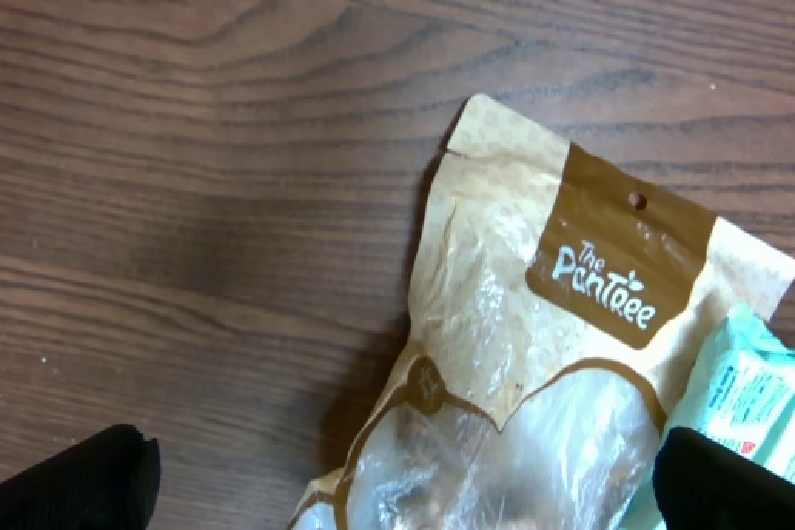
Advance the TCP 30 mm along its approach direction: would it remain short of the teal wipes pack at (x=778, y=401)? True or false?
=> true
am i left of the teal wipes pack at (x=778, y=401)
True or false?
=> true
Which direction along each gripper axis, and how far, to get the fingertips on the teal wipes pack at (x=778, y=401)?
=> right by 143 mm; down by 47 mm; forward by 72 mm
